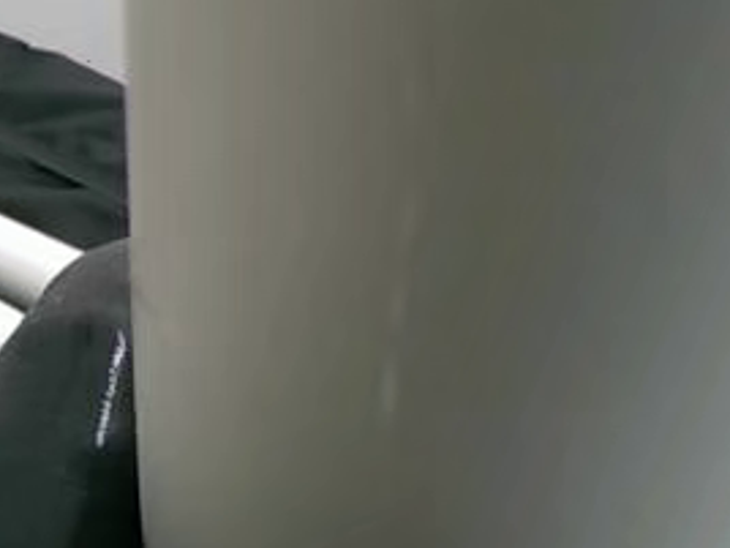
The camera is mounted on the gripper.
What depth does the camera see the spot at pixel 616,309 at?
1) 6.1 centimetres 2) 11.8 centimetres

1

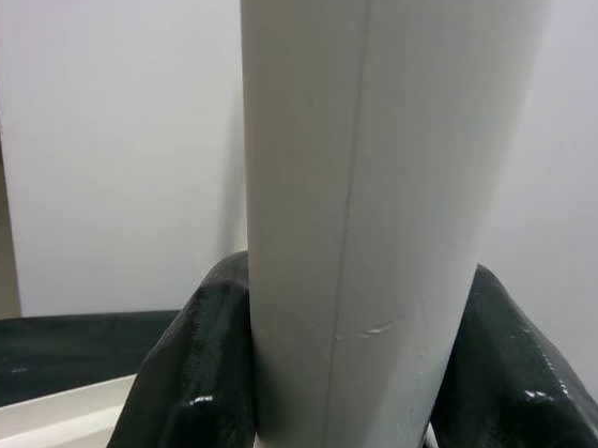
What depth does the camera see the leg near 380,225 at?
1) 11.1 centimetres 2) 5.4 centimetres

2

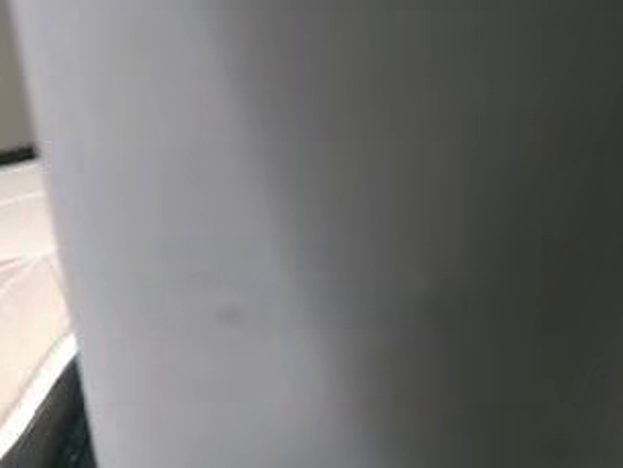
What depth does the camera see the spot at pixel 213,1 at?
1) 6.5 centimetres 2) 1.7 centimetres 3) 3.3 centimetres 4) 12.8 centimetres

4

